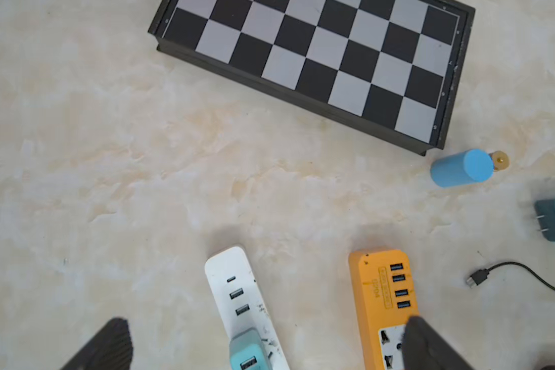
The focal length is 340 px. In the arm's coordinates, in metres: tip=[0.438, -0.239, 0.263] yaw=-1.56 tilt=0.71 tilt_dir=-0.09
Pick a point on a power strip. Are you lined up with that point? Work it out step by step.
Power strip: at (233, 284)
Going straight down, the gripper lands at: (248, 265)
Error right in the image ≈ -0.012 m
Error up in the image ≈ -0.015 m
Image right, in the arm's axes = (cos(yaw), sin(yaw)) = (cos(-1.56), sin(-1.56)) = (0.011, -1.000)
Image up, in the arm's axes = (-sin(yaw), cos(yaw)) = (1.000, 0.011)
Move = error right × image right + error up × image up = -0.012 × (0.011, -1.000) + (-0.015) × (1.000, 0.011) = (-0.015, 0.012) m
New position = tip + move = (0.438, -0.239) + (-0.015, 0.012) = (0.423, -0.227) m
Length of the move = √((-0.015)² + 0.012²) = 0.019 m
Lined up (within 0.02 m)? 0.019 < 0.02, so yes
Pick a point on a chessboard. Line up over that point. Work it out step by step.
Chessboard: at (294, 20)
Going straight down, the gripper lands at: (248, 265)
Error right in the image ≈ 0.046 m
Error up in the image ≈ 0.229 m
Image right, in the arm's axes = (cos(yaw), sin(yaw)) = (cos(-1.56), sin(-1.56)) = (0.011, -1.000)
Image up, in the arm's axes = (-sin(yaw), cos(yaw)) = (1.000, 0.011)
Move = error right × image right + error up × image up = 0.046 × (0.011, -1.000) + 0.229 × (1.000, 0.011) = (0.230, -0.043) m
New position = tip + move = (0.438, -0.239) + (0.230, -0.043) = (0.668, -0.282) m
Length of the move = √(0.230² + (-0.043)²) = 0.234 m
Lined up before moving (within 0.02 m)? 0.234 ≥ 0.02, so no
